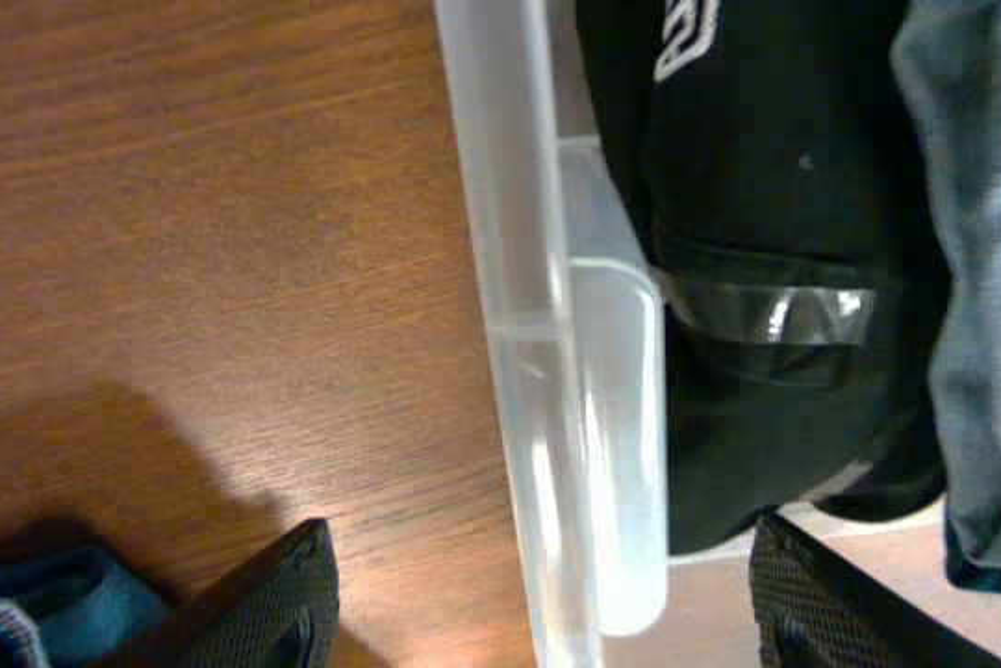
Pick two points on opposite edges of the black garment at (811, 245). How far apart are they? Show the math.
Real span ~ 5.8 cm
Edge pixels: (662, 271), (928, 225)
Span in the image = sqrt((928 - 662)**2 + (271 - 225)**2) = 270 px
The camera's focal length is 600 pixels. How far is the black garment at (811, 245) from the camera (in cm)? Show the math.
Depth = focal length * real span / span in the image = 600 * 5.8 / 270 = 12.9 cm
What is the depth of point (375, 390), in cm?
21.9
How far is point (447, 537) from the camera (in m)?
0.248
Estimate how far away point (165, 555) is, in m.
0.241
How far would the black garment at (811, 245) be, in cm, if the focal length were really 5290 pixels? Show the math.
Depth = focal length * real span / span in the image = 5290 * 5.8 / 270 = 113.6 cm
